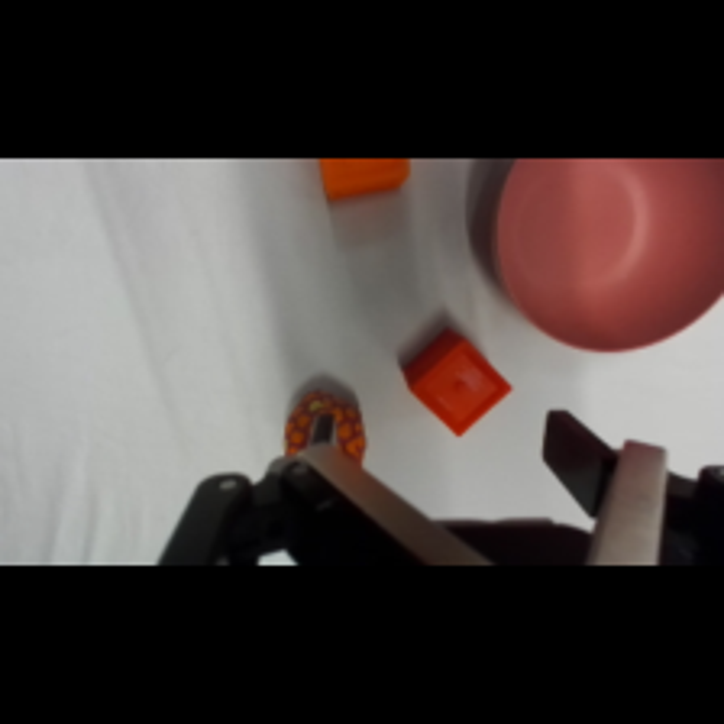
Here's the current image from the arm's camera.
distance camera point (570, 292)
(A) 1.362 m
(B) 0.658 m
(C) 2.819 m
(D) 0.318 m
D
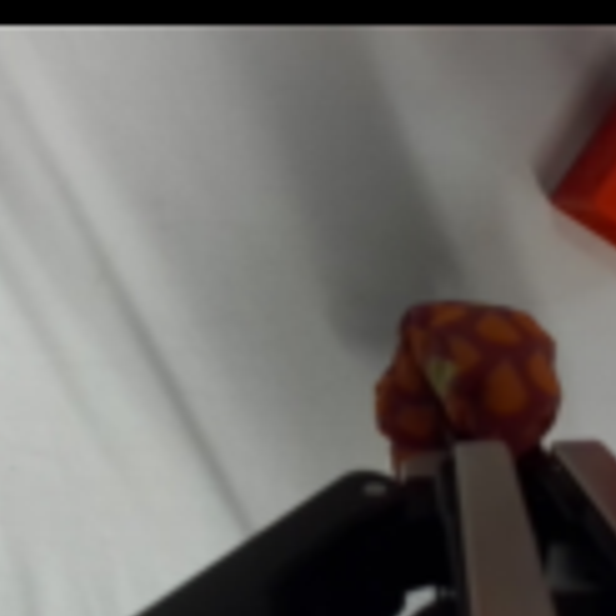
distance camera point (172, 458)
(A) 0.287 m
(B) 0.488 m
A
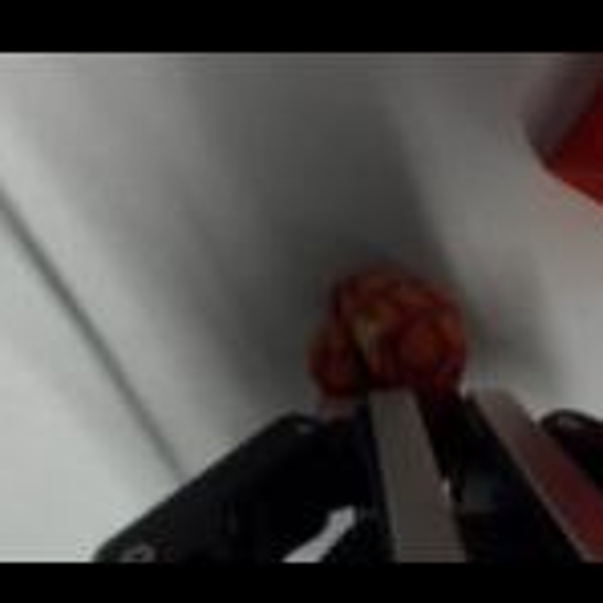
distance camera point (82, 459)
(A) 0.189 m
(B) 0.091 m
A
